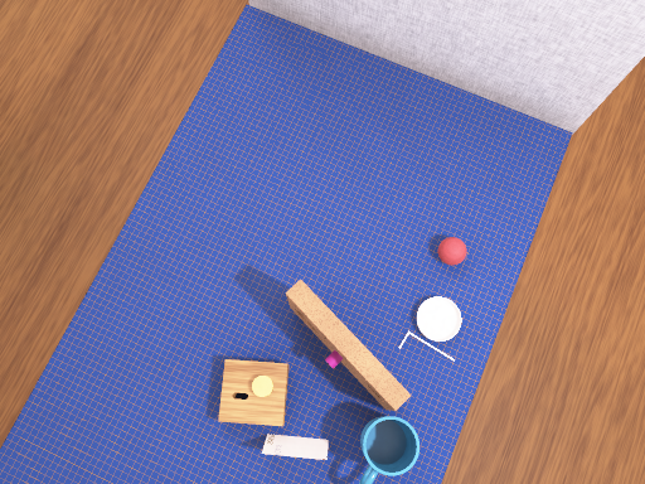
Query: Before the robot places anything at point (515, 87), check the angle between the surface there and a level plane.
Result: About 90°.
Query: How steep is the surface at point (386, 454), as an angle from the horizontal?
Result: About 0°.
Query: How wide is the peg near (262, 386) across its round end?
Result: About 3.0 centimetres.
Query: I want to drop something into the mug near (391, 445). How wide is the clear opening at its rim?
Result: About 6.5 centimetres.
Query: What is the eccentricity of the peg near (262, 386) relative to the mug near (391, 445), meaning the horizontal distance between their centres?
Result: About 18.9 centimetres.
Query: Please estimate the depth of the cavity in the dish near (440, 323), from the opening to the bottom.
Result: About 1.2 centimetres.
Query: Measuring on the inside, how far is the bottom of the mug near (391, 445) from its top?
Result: About 8.9 centimetres.
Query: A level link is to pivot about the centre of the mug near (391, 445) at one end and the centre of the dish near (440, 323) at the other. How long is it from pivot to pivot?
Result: About 19.4 centimetres.
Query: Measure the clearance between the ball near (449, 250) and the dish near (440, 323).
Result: About 5.0 centimetres.
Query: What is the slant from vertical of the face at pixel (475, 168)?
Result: About 90°.
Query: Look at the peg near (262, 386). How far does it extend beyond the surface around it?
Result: About 1.0 centimetres.
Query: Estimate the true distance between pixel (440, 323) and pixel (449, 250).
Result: About 11.1 centimetres.
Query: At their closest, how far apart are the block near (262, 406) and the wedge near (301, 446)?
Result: About 1.3 centimetres.
